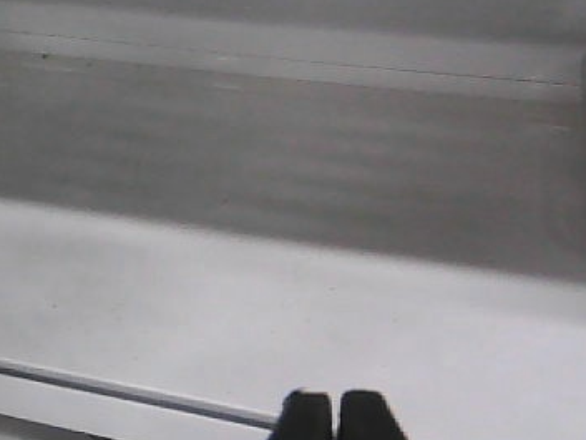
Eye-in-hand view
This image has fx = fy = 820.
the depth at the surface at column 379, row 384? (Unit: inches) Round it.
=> About 17 inches from the camera.
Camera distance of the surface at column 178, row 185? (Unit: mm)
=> Roughly 612 millimeters.
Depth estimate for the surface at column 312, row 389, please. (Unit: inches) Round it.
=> The camera is 17 inches from the surface at column 312, row 389.
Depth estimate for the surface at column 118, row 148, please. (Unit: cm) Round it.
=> Estimated at 66 centimeters.
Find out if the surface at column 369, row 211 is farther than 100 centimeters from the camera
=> no
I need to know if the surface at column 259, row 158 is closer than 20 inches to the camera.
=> no
